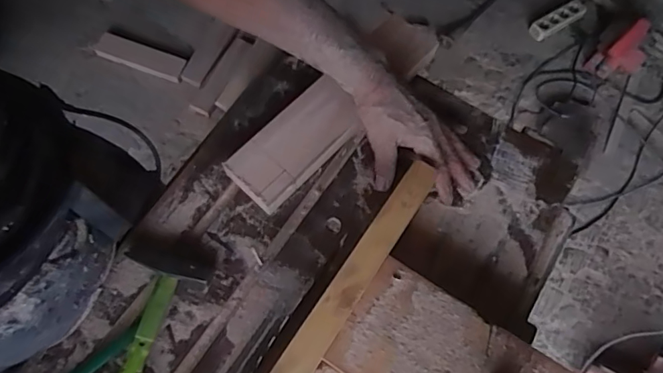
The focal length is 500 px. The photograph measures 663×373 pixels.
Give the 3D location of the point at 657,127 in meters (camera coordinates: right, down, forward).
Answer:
(1.004, -0.182, 1.523)

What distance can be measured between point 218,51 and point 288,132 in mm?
1107

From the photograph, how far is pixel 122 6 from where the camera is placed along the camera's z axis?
160.7 centimetres

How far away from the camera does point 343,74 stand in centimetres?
50.8

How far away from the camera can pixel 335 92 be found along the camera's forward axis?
565 millimetres

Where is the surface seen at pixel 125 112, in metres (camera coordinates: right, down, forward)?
(-0.613, -0.220, 1.474)

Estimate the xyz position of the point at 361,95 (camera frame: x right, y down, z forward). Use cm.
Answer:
(3.1, -9.5, 52.0)

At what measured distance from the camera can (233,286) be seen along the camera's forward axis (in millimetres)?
531

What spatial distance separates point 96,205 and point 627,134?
1.541 meters

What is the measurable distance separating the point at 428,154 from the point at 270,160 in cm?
17.3

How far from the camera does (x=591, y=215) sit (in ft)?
4.684

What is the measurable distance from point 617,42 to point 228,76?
1.192 metres

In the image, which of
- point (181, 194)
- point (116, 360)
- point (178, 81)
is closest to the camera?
point (116, 360)

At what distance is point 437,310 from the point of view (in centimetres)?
47.9

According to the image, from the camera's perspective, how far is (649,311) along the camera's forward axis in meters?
1.348

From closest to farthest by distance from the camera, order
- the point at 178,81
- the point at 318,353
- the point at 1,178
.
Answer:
the point at 1,178 < the point at 318,353 < the point at 178,81

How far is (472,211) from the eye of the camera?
0.570 meters

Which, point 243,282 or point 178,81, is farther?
point 178,81

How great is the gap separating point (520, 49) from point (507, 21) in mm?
118

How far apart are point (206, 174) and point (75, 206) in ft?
0.510

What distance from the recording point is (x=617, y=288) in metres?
1.367

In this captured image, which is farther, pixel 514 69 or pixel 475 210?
pixel 514 69

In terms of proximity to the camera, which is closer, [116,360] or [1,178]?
[1,178]
